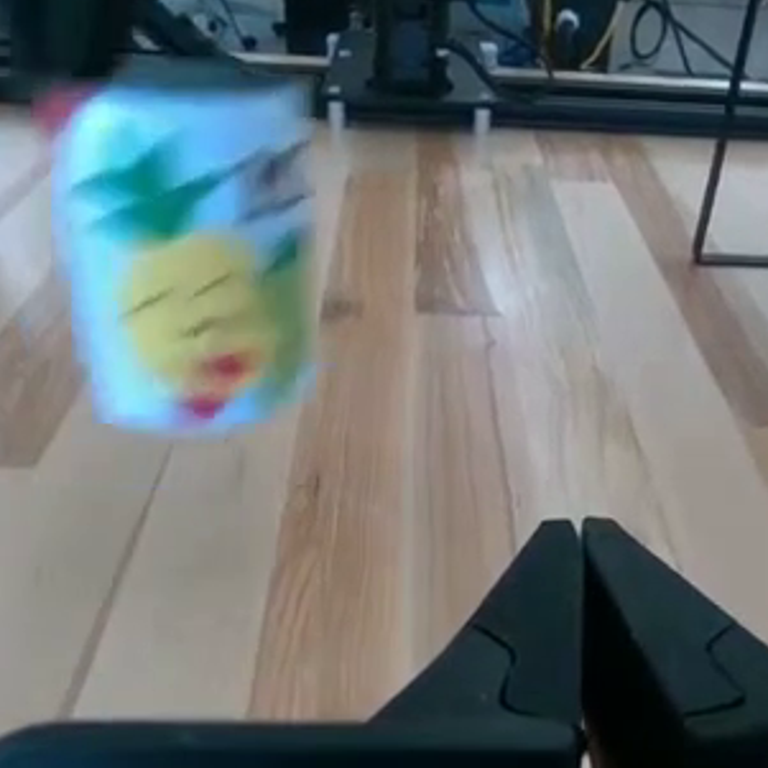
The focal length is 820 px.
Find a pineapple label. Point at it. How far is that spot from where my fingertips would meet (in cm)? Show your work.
Where the fingertips would meet: pixel (568, 556), depth: about 10.9 cm
Pineapple label: pixel (182, 184), depth: about 19.0 cm
Ahead = object depth - fingertip depth = 19.0 - 10.9 = 8.1 cm
Right of the fingertips: about -8.2 cm
Down from the fingertips: about -7.3 cm
Total distance = sqrt(ahead^2 + right^2 + down^2) = sqrt(8.1^2 + (-8.2)^2 + (-7.3)^2) = 13.6 cm
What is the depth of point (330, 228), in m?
0.460
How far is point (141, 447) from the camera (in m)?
0.298
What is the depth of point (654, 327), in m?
0.398
